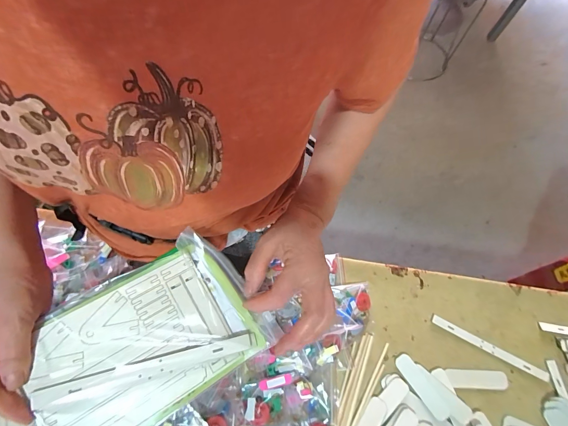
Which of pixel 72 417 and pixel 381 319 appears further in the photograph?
pixel 381 319

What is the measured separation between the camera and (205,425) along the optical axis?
407 millimetres

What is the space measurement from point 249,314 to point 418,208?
1309 mm

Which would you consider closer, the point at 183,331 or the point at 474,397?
the point at 183,331

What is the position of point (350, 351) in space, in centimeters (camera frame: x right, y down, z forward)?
(11.2, 23.4, 49.0)

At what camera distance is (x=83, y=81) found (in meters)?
0.159

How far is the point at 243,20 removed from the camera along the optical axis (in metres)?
0.155

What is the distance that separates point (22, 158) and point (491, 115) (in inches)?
79.84

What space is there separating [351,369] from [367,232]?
919mm

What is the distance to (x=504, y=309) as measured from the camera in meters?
0.518

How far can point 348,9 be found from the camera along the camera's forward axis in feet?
0.582

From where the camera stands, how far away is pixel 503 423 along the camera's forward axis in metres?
0.453

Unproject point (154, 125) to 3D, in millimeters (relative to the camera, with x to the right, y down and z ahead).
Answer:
(-84, -56, 189)

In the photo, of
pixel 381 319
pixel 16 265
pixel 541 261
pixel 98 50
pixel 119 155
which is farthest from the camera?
pixel 541 261

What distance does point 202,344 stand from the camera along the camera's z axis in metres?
0.302

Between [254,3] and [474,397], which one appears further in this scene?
[474,397]

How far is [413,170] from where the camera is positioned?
1493 millimetres

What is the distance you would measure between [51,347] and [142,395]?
9.5 centimetres

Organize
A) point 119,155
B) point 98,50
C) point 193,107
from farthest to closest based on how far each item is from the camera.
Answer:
point 119,155 > point 193,107 > point 98,50

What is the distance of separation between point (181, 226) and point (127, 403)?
0.177 meters

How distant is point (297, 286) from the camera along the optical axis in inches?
10.92

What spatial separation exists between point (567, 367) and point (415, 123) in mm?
1346

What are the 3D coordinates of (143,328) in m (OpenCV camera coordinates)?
(-0.142, 0.117, 0.295)
